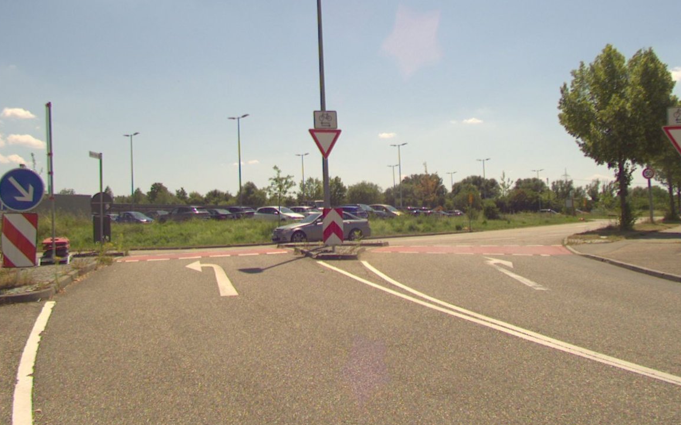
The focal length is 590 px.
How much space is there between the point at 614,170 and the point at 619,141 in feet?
3.70

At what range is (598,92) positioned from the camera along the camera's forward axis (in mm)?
23571

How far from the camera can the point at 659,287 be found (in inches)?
431

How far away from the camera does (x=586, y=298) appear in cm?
1017

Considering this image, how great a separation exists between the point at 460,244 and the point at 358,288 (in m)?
31.4

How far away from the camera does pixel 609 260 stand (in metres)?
17.7

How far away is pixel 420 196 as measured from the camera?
1768 inches

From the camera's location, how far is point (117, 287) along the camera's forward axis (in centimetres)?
1097

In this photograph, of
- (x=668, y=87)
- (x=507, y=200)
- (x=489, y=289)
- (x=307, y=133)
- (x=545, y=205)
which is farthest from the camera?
(x=545, y=205)

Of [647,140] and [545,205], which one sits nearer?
[647,140]

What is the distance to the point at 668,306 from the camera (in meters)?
9.51

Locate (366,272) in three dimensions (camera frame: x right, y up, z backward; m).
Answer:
(0.58, -1.30, -13.17)

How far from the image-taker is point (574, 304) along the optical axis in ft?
30.8

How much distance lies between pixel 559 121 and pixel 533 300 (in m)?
16.1

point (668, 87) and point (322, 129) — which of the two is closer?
point (322, 129)

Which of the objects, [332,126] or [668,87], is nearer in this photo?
[332,126]

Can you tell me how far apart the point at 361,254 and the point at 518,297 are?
5543 mm

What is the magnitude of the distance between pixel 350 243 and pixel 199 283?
3292 mm

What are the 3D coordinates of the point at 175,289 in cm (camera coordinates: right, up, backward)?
(-294, -133, -1037)

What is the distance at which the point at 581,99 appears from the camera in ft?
81.1

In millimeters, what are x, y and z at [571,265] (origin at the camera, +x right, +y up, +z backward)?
(6422, -1438, -16670)

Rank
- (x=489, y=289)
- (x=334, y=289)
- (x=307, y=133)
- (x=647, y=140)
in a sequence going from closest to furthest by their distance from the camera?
1. (x=334, y=289)
2. (x=489, y=289)
3. (x=307, y=133)
4. (x=647, y=140)

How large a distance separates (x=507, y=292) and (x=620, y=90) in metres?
16.8
